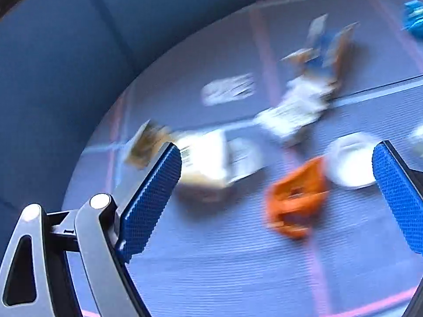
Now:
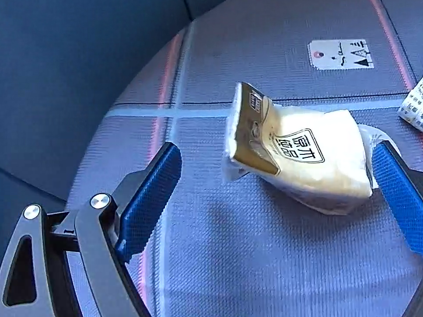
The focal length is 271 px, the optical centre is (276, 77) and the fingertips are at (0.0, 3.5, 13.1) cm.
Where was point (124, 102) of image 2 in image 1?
[93, 142]
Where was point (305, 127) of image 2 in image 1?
[189, 144]
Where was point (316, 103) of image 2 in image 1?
[203, 128]
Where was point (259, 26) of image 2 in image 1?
[174, 77]
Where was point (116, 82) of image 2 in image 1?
[87, 128]
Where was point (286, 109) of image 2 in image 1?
[182, 133]
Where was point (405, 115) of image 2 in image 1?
[263, 128]
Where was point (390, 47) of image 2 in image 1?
[266, 76]
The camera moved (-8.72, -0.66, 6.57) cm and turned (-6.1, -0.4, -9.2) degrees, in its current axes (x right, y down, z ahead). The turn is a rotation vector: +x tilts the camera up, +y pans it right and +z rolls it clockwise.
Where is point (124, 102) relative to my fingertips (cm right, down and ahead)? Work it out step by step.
Match in image 1: (93, 142)
Lens distortion: too large to triangulate
Depth ~ 16.4 cm
Right of the camera ~ -10.4 cm
Down from the camera ~ 1.7 cm
From the fingertips = (right, down, depth) - fingertips = (-10.4, 1.7, 16.4) - (0.0, 3.5, 13.1) = (-10.4, -1.8, 3.3) cm
Between the fingers? no
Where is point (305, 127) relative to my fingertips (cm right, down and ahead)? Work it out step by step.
Match in image 1: (189, 144)
Lens distortion: too large to triangulate
Depth ~ 13.6 cm
Right of the camera = (x - centre x) * depth / focal length = (305 - 276) * 13.6 / 271 = 1.5 cm
Down from the camera = (y - centre y) * depth / focal length = (127 - 77) * 13.6 / 271 = 2.5 cm
From the fingertips = (right, down, depth) - fingertips = (1.5, 2.5, 13.6) - (0.0, 3.5, 13.1) = (1.5, -1.0, 0.5) cm
Between the fingers? maybe
